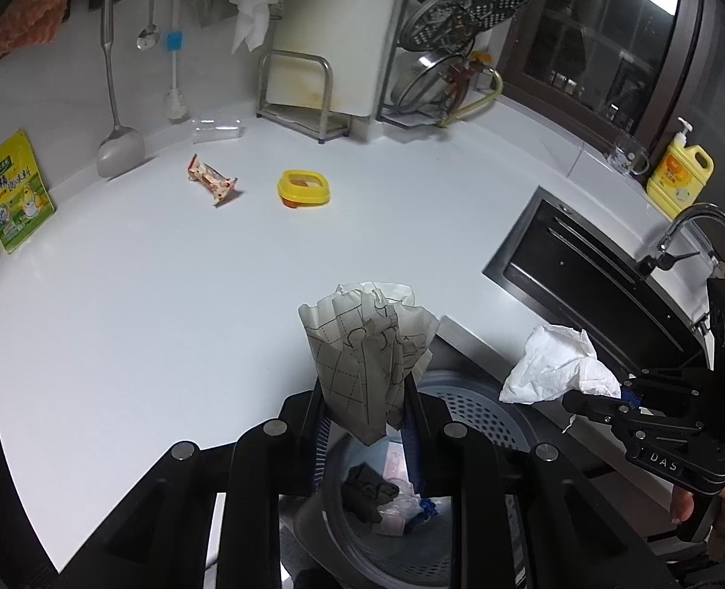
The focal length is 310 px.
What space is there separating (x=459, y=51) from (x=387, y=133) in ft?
0.85

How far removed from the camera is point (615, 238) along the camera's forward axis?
55.8cm

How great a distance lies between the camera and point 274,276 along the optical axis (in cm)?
30.5

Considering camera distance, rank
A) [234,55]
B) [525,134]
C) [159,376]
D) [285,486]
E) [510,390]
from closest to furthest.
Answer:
[285,486]
[510,390]
[159,376]
[234,55]
[525,134]

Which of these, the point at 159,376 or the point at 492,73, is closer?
the point at 159,376

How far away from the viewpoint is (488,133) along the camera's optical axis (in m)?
0.67

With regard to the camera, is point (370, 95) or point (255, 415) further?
point (370, 95)

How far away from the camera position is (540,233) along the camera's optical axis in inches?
24.23

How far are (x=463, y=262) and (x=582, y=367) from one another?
236 millimetres

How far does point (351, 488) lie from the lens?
441mm

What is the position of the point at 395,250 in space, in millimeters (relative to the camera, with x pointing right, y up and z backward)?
(40, 53, -361)

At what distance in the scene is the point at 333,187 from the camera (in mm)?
428

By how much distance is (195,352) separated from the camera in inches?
9.31

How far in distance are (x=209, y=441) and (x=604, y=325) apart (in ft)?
2.75

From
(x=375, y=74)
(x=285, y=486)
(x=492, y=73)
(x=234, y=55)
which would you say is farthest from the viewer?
(x=492, y=73)

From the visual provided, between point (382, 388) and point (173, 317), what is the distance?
9.81 inches

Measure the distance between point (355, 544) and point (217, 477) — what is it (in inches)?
9.64

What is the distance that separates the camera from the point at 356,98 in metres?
0.43

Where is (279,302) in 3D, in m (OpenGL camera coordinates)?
(-0.080, -0.007, -0.287)

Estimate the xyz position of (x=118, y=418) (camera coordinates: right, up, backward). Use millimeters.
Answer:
(-206, -105, -180)

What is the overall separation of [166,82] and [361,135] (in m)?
0.41

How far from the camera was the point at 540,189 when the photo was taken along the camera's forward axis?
1.988 ft
